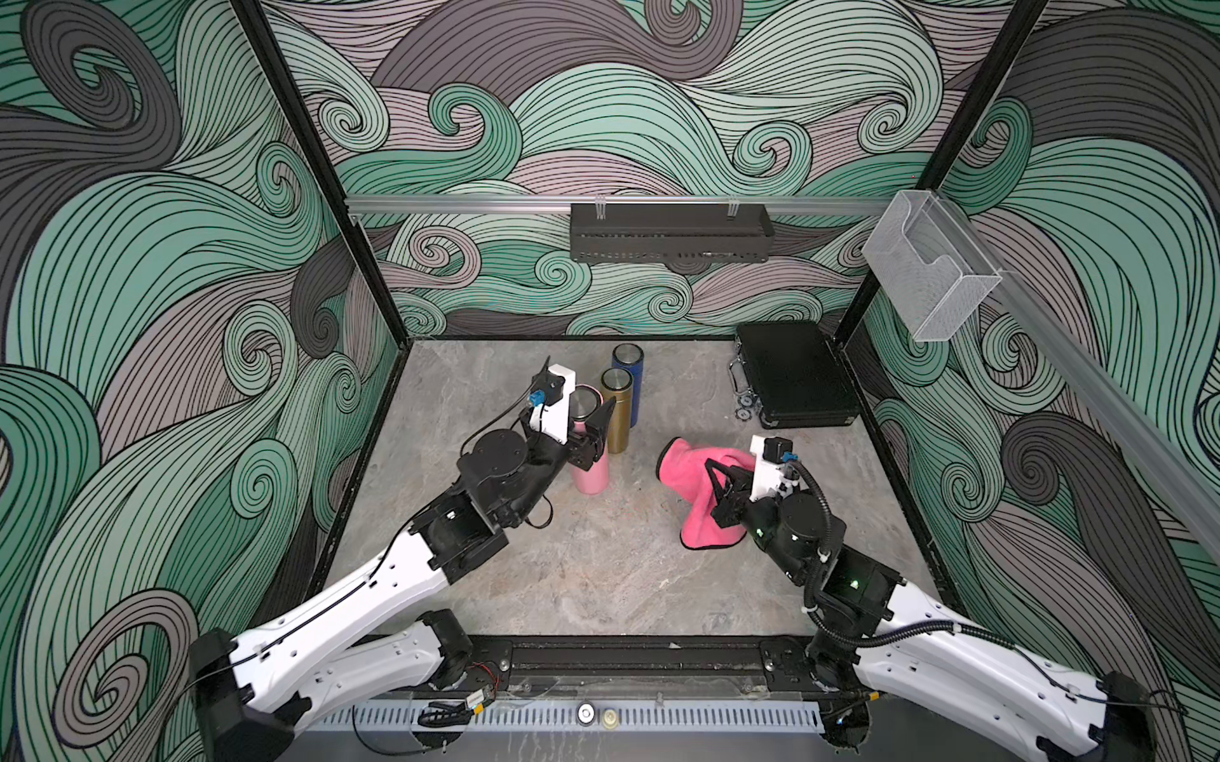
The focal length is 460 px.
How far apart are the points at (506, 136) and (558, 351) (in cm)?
51.8
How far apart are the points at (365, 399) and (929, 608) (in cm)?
111.9
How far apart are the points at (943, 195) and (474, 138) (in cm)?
91.8
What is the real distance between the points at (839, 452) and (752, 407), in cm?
20.5
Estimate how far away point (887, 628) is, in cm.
50.8
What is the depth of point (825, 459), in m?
0.999
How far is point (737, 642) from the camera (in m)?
0.777
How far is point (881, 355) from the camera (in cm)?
111.8
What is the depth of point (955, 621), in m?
0.496
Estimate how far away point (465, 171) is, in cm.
93.5
